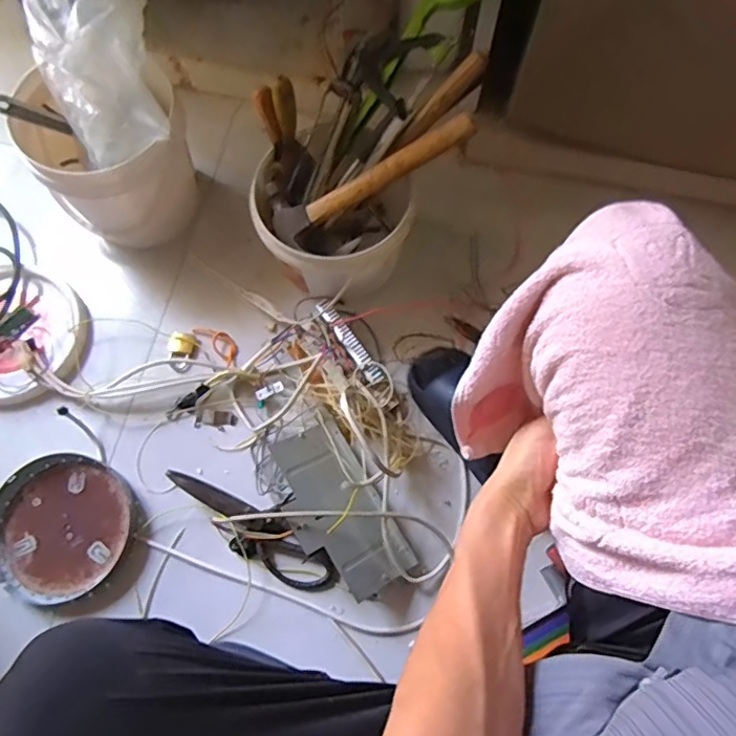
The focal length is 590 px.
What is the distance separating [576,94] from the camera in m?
0.848

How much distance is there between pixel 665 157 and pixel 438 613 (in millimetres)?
783

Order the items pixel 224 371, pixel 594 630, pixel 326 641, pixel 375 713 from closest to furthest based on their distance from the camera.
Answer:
pixel 375 713, pixel 594 630, pixel 326 641, pixel 224 371

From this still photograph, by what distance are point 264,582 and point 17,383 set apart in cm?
47.7

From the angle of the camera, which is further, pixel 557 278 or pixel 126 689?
pixel 557 278

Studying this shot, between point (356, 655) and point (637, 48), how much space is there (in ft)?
2.815

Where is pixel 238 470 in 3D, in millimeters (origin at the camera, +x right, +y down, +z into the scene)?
(-187, 148, 843)

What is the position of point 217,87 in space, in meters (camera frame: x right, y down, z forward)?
(-0.264, -0.492, 1.045)

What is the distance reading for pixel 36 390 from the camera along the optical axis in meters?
0.874

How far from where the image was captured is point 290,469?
0.783 meters

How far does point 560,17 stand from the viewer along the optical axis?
77.0 cm

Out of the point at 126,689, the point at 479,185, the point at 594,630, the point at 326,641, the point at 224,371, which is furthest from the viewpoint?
the point at 479,185

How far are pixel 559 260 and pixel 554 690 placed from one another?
0.293 meters

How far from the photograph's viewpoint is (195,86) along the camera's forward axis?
1.043 m

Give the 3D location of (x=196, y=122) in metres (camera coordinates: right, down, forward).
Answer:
(-0.305, -0.436, 1.056)

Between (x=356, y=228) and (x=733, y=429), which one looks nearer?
(x=733, y=429)

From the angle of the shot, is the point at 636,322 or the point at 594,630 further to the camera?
the point at 594,630

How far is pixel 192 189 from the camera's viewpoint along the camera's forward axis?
92.9cm

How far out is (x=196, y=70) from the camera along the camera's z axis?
1.026m

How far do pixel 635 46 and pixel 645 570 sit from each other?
0.663 metres

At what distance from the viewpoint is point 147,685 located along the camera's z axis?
1.163ft

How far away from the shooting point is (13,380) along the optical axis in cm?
87.6

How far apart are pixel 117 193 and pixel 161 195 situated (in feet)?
0.232
